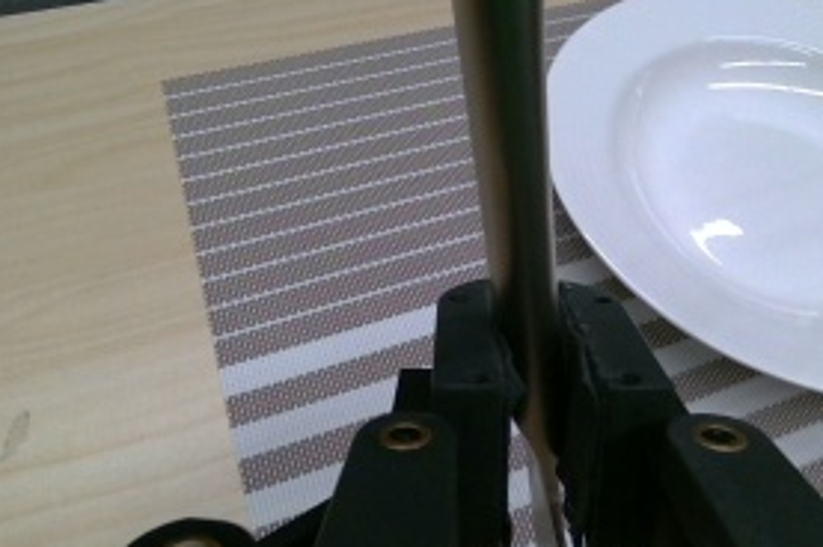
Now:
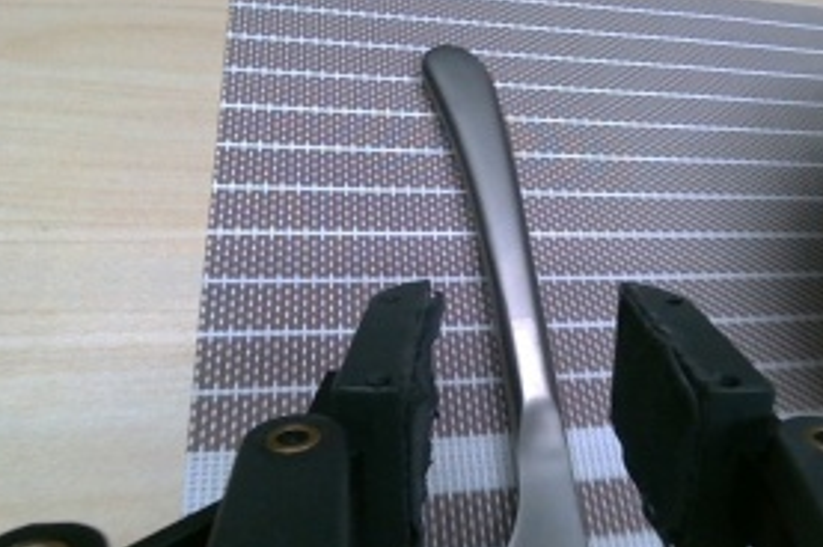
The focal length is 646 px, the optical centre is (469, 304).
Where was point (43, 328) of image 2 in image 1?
[120, 328]
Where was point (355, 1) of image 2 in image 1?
[246, 93]
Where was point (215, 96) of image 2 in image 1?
[176, 177]
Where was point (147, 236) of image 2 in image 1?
[161, 266]
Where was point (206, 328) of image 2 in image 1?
[210, 305]
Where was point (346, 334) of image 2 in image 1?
[290, 288]
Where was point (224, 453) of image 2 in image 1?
[238, 364]
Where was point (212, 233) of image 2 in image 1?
[198, 254]
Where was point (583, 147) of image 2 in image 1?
[413, 144]
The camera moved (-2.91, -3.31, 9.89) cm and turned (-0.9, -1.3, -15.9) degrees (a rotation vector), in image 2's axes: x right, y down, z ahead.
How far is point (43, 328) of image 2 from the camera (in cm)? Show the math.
In image 1: (120, 328)
Lens distortion: small
Without the rotation = (120, 328) rotated by (0.9, 1.3, 15.9) degrees = (146, 224)
Parallax in y = 224 - 328 = -104 px
Pixels from centre = 224 - 304 = -80 px
Depth = (focal length * move down - pixels from centre * move ahead) / parallax = (646 * (-3.31) - (-80) * 9.89) / (-104) = (-2138.26 - (-791.2)) / (-104) = -1347.06 / (-104) = 13.0 cm
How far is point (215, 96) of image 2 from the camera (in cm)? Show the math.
In image 1: (176, 177)
Lens distortion: small
Without the rotation = (176, 177) rotated by (0.9, 1.3, 15.9) degrees = (239, 95)
Parallax in x = 239 - 215 = 24 px
Pixels from centre = 239 - 469 = -230 px
Depth = (focal length * move right - pixels from centre * move ahead) / parallax = (646 * (-2.91) - (-230) * 9.89) / 24 = (-1879.86 - (-2274.7)) / 24 = 394.84 / 24 = 16.5 cm
